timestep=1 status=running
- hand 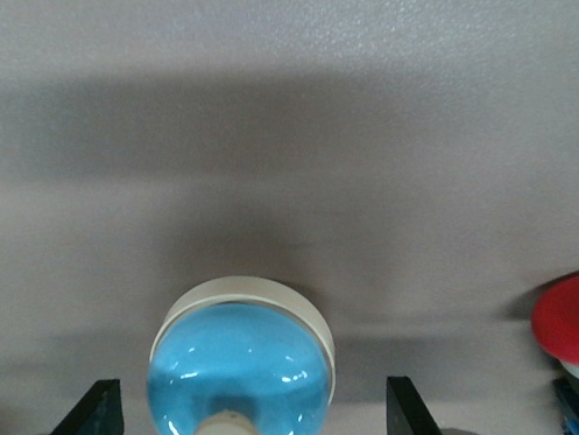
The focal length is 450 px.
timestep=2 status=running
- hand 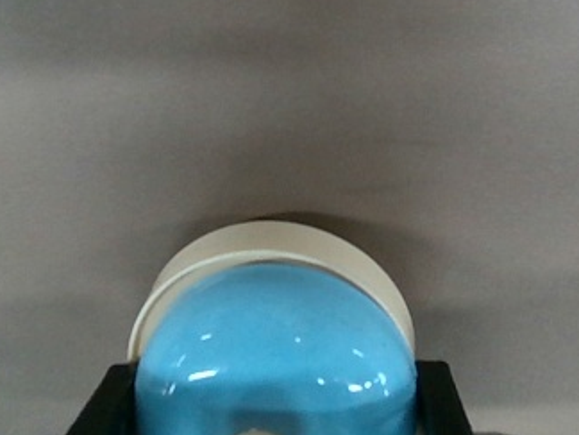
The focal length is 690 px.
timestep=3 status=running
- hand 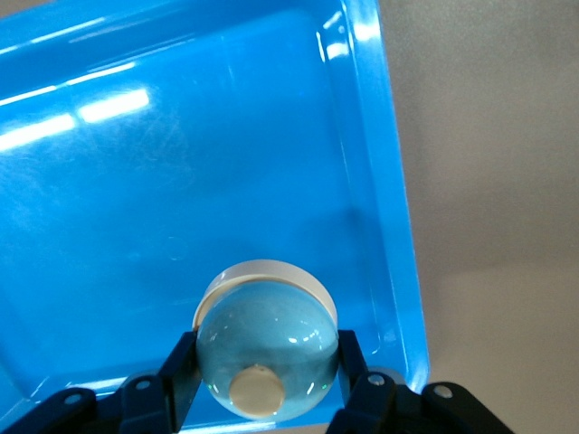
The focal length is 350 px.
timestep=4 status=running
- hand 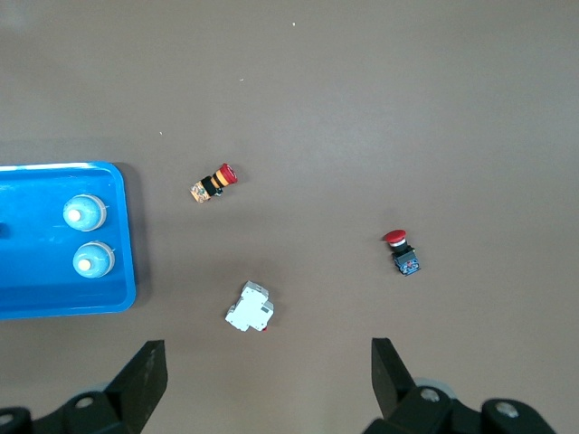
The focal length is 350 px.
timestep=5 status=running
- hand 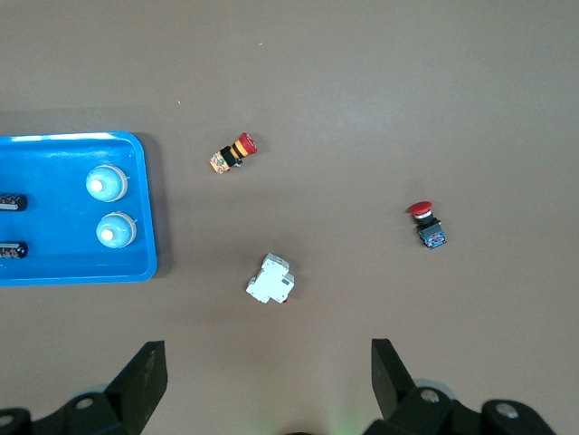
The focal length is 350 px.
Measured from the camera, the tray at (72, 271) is sixty-four centimetres away.
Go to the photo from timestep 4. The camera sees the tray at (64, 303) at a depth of sixty-one centimetres.
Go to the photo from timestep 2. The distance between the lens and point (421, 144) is fifteen centimetres.
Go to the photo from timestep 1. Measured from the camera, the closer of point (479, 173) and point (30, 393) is point (479, 173).
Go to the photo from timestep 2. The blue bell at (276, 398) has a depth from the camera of thirteen centimetres.
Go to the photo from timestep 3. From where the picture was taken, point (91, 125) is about nineteen centimetres away.
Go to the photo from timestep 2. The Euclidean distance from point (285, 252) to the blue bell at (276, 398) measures three centimetres.
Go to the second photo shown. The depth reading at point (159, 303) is sixteen centimetres.
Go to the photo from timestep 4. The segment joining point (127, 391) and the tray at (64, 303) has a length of sixty-two centimetres.
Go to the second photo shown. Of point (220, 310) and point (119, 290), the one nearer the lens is point (220, 310).
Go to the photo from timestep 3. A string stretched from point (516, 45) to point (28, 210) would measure twenty-nine centimetres.
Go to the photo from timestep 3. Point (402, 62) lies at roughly seventeen centimetres from the camera.
